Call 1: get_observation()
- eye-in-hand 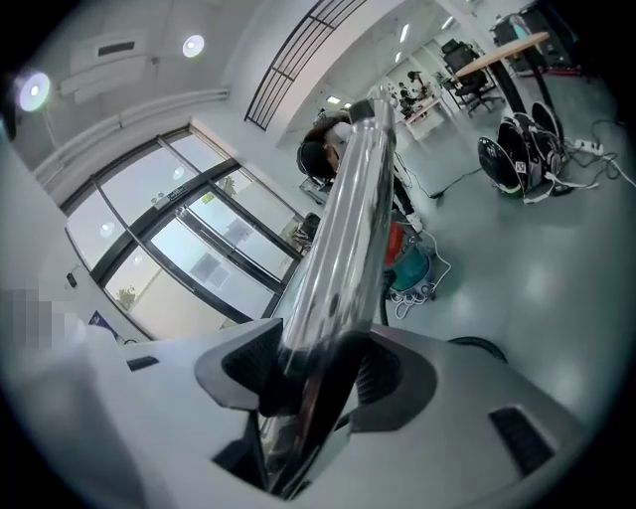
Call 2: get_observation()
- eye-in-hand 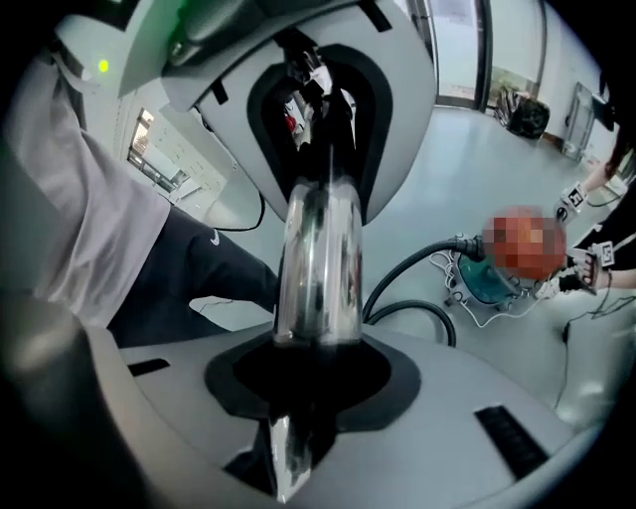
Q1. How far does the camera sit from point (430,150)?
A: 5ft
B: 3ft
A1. B

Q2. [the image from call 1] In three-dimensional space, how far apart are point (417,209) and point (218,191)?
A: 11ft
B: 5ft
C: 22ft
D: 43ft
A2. A

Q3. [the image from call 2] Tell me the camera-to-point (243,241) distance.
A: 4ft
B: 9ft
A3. A

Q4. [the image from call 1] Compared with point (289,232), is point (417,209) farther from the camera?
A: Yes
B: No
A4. B

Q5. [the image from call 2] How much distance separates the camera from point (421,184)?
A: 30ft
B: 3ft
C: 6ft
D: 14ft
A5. B

